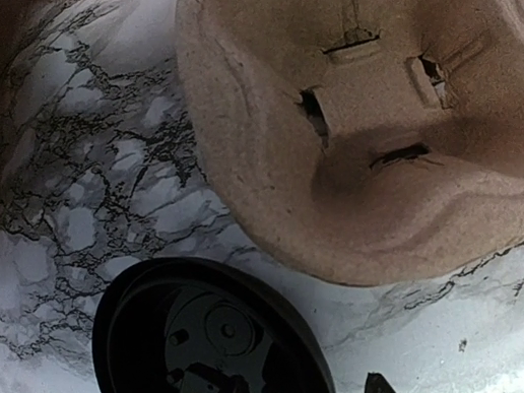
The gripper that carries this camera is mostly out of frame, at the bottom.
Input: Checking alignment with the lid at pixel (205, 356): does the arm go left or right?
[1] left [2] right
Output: 1
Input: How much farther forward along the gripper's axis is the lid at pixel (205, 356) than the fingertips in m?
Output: 0.018 m
